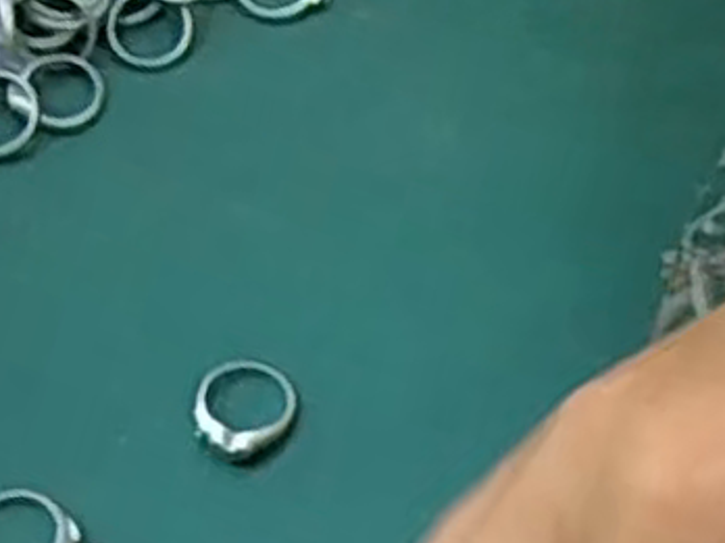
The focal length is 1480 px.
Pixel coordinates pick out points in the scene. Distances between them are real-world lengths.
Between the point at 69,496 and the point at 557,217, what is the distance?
118 mm

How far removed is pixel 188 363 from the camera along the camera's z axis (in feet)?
0.981

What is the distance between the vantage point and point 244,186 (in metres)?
0.326

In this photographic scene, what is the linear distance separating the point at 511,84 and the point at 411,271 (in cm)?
5.5

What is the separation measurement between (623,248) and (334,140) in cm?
6.9

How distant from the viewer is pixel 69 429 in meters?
0.294

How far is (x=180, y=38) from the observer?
0.345 meters

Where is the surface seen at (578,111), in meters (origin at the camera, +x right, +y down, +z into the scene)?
(0.049, -0.036, 0.335)

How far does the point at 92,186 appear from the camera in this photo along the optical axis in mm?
326

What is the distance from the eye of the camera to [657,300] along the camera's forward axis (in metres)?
0.306

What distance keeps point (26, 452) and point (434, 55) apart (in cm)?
13.0

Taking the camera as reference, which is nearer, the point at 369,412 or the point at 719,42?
the point at 369,412

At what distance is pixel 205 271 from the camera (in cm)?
31.1

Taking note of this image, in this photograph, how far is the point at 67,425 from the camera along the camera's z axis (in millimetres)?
294

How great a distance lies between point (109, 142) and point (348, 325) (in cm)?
7.2

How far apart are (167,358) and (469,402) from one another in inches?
2.43

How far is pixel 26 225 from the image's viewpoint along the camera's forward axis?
320mm

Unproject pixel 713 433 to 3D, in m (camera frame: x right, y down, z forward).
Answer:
(0.049, 0.022, 0.203)

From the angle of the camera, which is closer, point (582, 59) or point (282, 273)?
point (282, 273)

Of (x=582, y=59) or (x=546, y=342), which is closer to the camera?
(x=546, y=342)

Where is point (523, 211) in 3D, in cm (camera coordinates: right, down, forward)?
(3.5, -1.3, 32.1)
